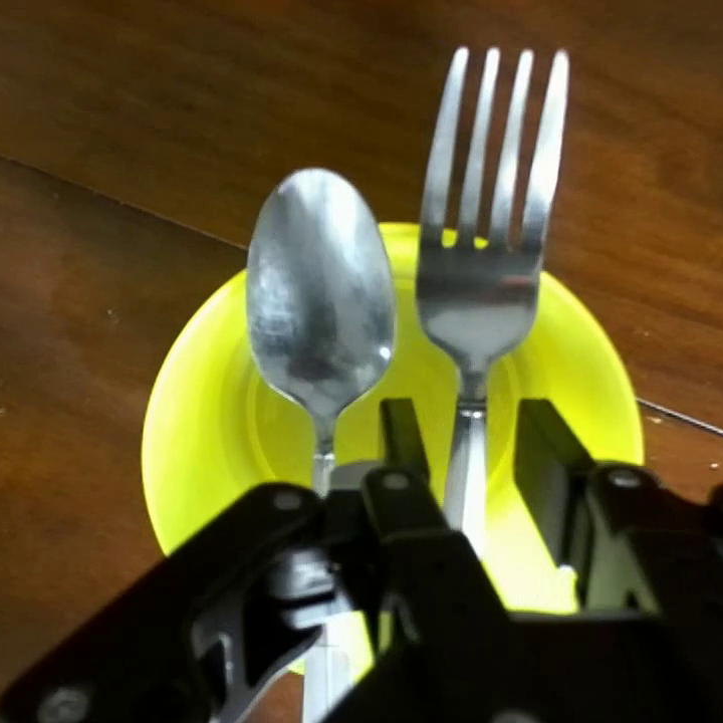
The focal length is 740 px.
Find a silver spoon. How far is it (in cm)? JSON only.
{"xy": [319, 279], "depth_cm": 15.4}
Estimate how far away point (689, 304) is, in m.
0.213
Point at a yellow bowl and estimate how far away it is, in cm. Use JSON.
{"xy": [226, 433], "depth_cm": 20.9}
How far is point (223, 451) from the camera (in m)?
0.206
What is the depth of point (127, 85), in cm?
20.0
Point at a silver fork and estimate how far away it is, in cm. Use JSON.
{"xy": [476, 282], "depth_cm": 16.5}
